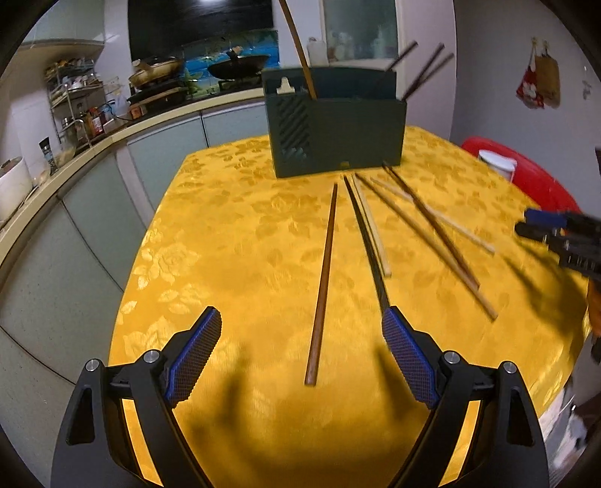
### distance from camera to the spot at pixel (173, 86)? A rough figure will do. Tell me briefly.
About 74 centimeters.

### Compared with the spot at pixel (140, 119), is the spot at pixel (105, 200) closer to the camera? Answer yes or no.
Yes.

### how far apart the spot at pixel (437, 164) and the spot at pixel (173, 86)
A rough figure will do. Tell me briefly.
Roughly 108 centimeters in a straight line.

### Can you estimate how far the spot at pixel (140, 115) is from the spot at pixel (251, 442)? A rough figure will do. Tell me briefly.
Around 155 centimeters.

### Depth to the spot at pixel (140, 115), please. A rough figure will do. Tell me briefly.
96 centimeters from the camera.

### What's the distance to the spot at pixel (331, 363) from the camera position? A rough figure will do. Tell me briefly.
Its depth is about 14 centimeters.

